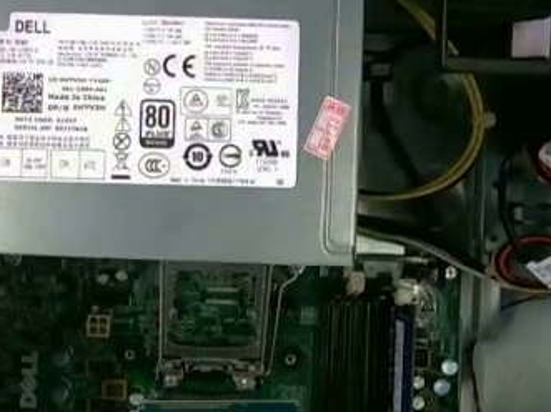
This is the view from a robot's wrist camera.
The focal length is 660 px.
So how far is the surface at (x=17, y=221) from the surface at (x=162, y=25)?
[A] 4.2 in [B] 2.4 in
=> B
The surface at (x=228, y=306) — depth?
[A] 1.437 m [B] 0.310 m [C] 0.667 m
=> B
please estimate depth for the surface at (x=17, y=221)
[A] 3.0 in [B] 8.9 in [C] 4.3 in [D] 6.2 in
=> D
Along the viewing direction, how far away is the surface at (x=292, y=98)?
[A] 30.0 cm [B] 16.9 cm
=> B
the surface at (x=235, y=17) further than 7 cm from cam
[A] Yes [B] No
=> A
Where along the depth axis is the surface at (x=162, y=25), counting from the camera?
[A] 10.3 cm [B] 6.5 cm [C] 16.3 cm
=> C
